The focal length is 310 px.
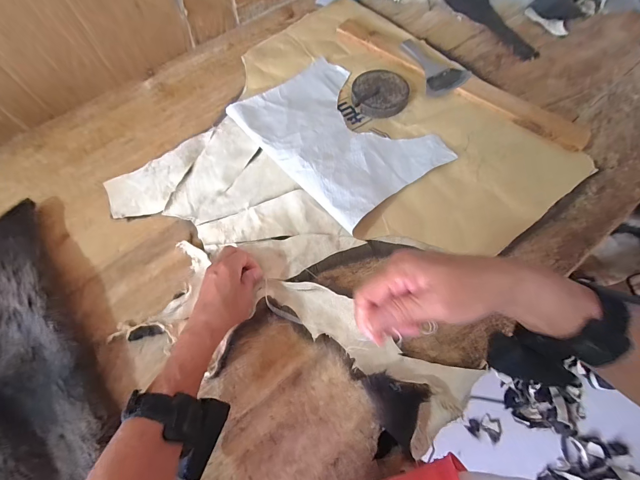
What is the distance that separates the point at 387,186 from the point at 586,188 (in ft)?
1.005

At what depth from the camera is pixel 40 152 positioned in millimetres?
515

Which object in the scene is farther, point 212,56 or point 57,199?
point 212,56

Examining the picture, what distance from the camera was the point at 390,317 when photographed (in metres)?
0.225

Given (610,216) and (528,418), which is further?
(528,418)

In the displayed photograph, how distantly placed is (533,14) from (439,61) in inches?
10.13

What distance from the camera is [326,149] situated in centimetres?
46.9

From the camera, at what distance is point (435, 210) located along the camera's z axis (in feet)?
1.460

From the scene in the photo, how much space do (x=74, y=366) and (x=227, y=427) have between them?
0.182 meters

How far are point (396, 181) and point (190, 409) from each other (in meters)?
0.374

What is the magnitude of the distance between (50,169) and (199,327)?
1.356 feet

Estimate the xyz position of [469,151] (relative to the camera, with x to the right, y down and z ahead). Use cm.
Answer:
(23.2, -13.6, 47.7)

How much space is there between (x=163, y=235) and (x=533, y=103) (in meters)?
0.632

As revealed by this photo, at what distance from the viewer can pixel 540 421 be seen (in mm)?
1070

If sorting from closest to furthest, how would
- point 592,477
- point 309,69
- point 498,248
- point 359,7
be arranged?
point 498,248 < point 309,69 < point 359,7 < point 592,477

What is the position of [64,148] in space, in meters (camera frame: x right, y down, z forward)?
(-0.428, -0.153, 0.518)

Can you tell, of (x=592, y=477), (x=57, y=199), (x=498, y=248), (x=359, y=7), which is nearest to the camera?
(x=498, y=248)

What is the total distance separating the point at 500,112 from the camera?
507 mm

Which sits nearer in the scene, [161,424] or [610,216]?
[161,424]

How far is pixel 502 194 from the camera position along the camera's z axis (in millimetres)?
451

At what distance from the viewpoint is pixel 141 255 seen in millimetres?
440

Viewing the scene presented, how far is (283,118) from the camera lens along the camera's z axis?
50.5cm

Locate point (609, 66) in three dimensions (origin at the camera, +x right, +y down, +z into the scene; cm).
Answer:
(53.7, -32.2, 57.2)
